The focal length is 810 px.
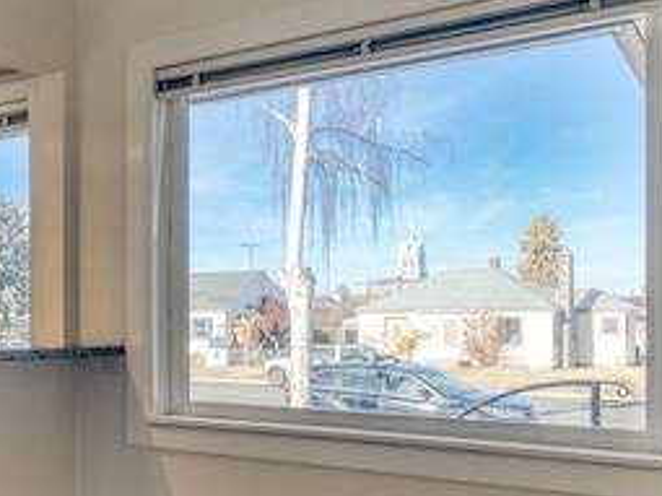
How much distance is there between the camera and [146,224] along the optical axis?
101 inches

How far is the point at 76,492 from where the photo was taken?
2.61 meters

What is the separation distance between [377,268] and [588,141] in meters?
0.61

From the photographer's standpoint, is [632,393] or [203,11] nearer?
[632,393]

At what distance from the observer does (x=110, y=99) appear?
269 cm

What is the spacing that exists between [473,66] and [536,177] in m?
0.35

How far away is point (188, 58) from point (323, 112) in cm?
47

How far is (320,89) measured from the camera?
248cm

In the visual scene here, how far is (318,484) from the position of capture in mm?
2273

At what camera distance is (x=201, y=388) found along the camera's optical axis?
2.56m

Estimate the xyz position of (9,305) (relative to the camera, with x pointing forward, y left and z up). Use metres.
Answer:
(3.15, 1.32, -0.23)

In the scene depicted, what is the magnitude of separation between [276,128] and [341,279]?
52cm

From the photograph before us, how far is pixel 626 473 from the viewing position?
1954 mm

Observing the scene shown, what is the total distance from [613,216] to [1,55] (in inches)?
72.6

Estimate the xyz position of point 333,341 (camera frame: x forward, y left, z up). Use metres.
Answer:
(2.39, 0.00, -0.28)

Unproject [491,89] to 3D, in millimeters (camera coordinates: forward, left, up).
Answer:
(2285, -403, 403)

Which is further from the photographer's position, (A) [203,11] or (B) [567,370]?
(A) [203,11]

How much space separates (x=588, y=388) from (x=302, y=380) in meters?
0.78

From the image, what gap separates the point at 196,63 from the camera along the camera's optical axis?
8.38 feet

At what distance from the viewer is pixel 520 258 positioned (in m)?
2.21
